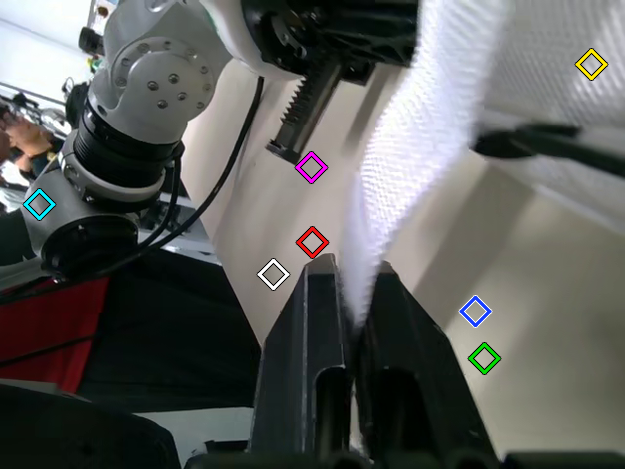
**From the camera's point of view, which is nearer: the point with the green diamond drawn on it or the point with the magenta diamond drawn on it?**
The point with the green diamond drawn on it, it seems.

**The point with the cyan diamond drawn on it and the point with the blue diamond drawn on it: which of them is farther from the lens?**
My answer is the point with the cyan diamond drawn on it.

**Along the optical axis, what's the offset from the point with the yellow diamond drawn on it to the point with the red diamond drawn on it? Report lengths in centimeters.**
11.9 centimetres.

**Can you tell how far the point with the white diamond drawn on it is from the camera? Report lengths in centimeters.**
21.8 centimetres.

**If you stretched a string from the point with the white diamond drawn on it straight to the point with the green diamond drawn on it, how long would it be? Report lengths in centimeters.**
13.1 centimetres or so.

